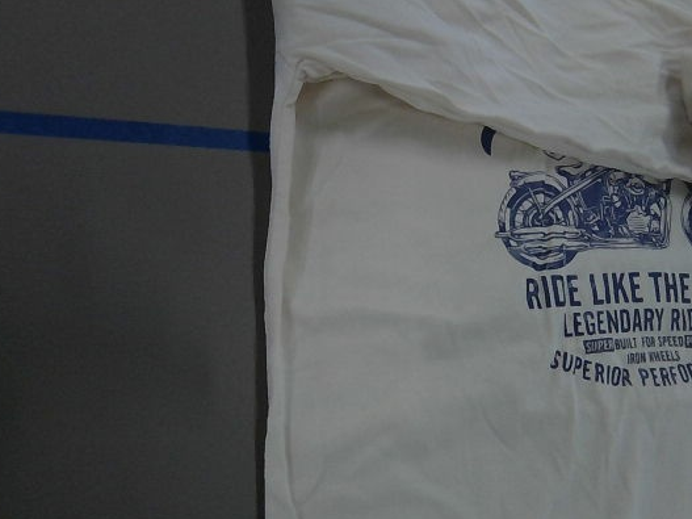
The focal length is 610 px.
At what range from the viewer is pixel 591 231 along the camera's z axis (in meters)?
0.34

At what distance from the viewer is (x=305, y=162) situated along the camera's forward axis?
0.30 metres

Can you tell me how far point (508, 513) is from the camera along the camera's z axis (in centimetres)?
28.5

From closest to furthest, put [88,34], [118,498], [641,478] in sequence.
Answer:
[118,498] < [88,34] < [641,478]

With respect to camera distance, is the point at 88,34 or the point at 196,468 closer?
the point at 196,468

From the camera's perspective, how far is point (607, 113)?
0.35m

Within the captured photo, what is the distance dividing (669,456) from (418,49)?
0.25 meters

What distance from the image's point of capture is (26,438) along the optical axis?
0.24m

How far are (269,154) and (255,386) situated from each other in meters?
0.11

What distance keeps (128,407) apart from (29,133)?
0.12 meters

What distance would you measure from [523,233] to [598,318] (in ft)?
0.20

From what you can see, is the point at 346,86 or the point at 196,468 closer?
the point at 196,468

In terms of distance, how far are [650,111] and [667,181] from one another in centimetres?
4.4

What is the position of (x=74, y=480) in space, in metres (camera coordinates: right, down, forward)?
(-0.108, 0.088, 0.243)

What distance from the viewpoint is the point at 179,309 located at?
26.8 centimetres

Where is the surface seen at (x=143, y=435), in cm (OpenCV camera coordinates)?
(-8.4, 7.3, 25.3)

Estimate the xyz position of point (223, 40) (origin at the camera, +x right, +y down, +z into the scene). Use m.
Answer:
(-0.059, -0.106, 0.299)

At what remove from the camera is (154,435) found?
254 mm

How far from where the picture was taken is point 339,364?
0.28m

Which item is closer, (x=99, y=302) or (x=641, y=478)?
(x=99, y=302)

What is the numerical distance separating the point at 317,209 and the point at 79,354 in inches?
4.80

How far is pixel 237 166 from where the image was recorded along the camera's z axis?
0.29m

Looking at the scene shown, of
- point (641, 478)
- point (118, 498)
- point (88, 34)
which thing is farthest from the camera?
point (641, 478)
